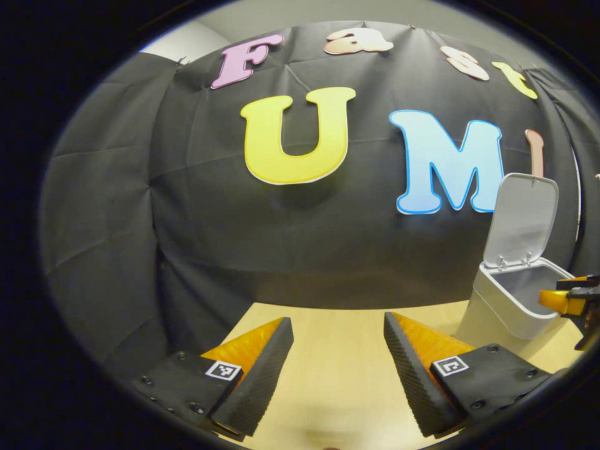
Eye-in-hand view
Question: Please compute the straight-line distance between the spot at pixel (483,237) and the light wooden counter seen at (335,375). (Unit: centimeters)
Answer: ~61.1 centimetres

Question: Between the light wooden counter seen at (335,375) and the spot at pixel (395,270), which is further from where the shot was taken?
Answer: The spot at pixel (395,270)

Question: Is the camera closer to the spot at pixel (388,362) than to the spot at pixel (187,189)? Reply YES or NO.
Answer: YES

